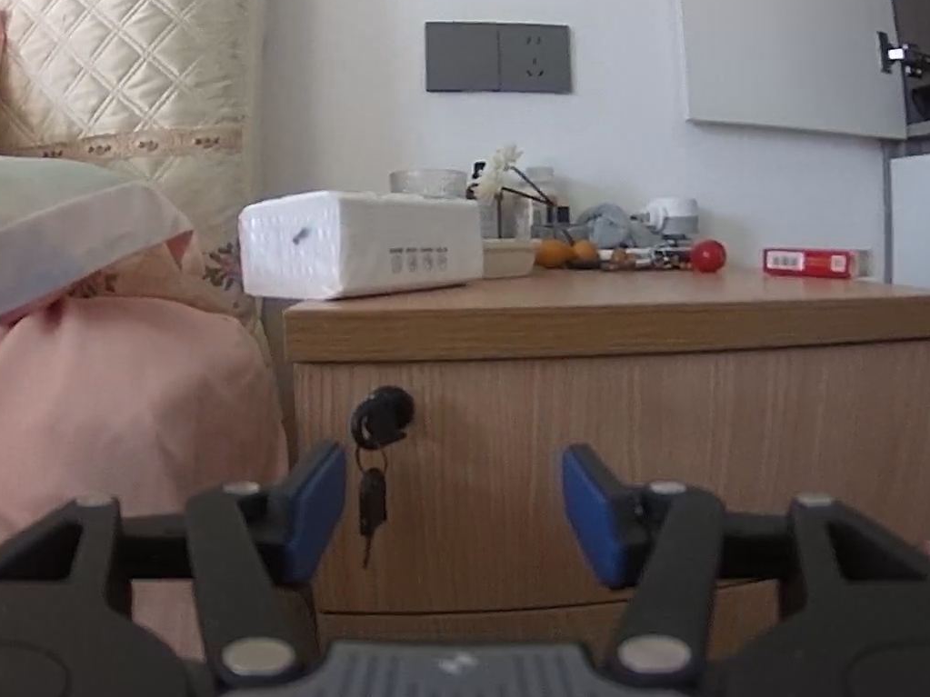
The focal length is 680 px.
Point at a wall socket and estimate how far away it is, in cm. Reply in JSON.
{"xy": [497, 56], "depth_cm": 75.4}
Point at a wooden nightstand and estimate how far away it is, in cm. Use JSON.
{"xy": [623, 315], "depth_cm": 32.2}
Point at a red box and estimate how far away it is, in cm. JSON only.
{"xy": [815, 261], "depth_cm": 48.7}
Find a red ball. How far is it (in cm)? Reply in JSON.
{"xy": [711, 256], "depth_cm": 56.0}
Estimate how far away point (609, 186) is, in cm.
78.3
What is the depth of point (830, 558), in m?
0.073
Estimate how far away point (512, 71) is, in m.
0.758
